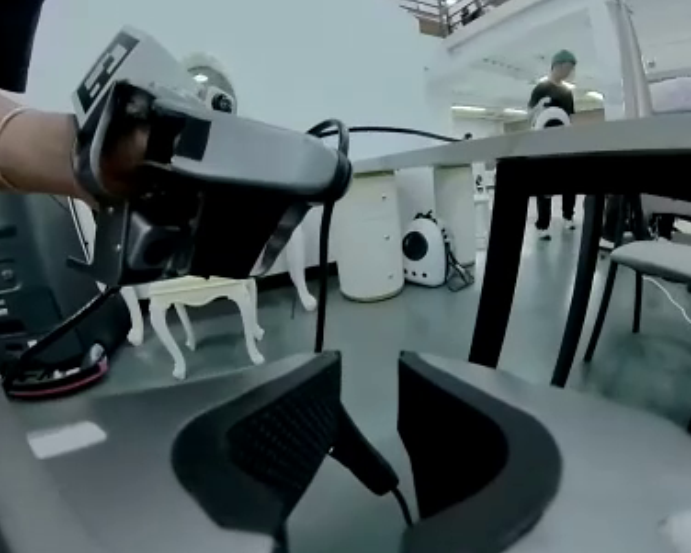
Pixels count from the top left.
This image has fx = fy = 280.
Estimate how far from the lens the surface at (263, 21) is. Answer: 4.4 ft
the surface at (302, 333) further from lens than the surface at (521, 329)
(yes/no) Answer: yes
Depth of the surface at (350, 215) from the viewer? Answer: 4.6 ft
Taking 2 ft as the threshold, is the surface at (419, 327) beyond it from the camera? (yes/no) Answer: yes
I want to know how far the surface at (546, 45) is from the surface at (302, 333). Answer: 15.0 ft
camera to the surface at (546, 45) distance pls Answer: 7.8 ft
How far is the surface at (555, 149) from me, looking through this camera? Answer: 0.4 ft
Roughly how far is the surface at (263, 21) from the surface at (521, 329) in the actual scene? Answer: 7.7 ft
